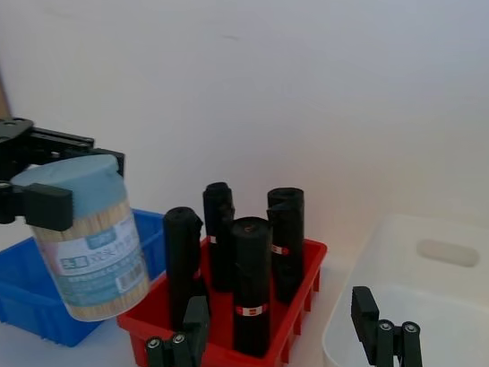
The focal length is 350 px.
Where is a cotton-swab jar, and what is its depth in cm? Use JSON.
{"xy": [95, 261], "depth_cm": 17.8}
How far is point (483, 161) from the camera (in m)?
0.470
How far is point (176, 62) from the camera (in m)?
0.607
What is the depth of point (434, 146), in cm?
48.9
